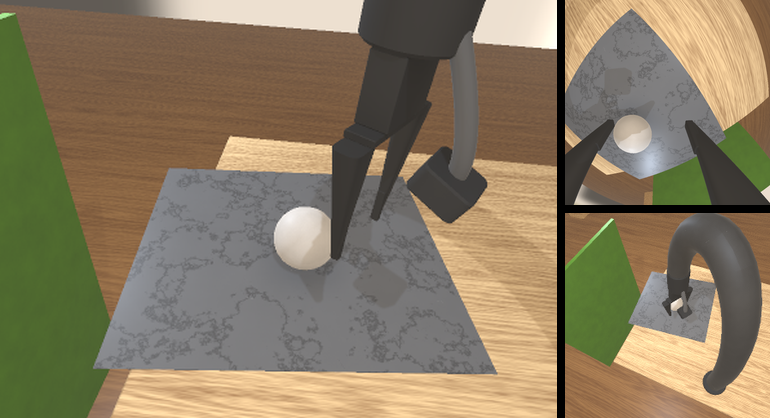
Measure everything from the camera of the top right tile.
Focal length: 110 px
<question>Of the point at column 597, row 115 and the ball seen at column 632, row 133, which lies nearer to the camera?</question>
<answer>the ball seen at column 632, row 133</answer>
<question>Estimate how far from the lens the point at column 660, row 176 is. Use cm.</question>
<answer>60.4 centimeters</answer>
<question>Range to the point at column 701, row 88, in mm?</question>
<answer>202 millimeters</answer>
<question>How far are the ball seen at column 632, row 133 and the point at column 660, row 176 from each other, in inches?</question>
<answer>25.1 inches</answer>
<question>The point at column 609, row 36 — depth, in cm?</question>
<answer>14.7 centimeters</answer>
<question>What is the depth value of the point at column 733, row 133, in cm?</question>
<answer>57.6 centimeters</answer>
